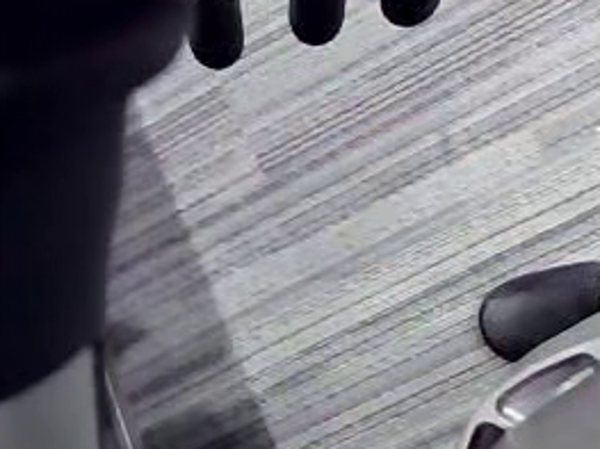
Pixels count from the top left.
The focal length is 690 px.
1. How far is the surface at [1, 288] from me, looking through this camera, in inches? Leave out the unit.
2.2
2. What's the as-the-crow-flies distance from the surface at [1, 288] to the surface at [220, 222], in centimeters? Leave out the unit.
59.1
